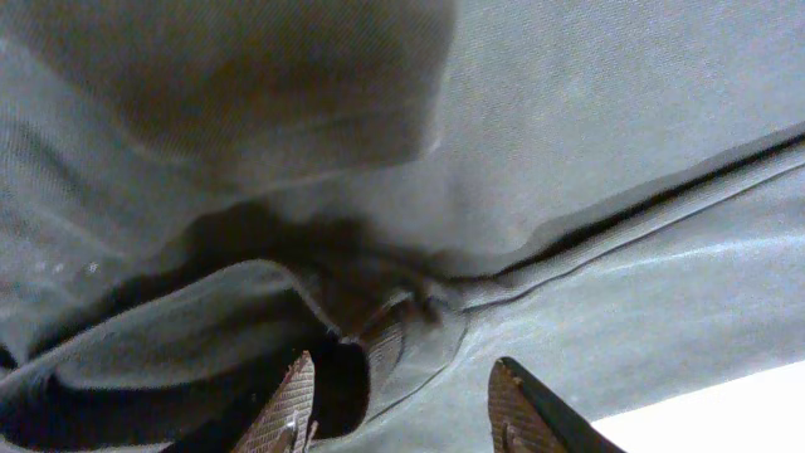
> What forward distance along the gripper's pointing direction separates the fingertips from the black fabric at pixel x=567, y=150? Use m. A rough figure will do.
0.07m
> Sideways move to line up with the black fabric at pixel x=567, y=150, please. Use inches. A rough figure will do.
right by 2in
